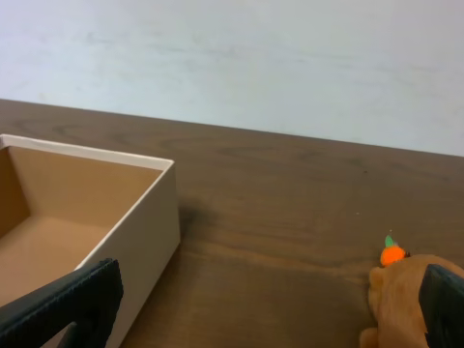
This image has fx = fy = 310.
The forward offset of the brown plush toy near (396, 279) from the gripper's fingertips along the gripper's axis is 4.5 inches.
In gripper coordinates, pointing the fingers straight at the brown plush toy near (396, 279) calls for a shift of 4.0 inches to the right and 4.1 inches down.
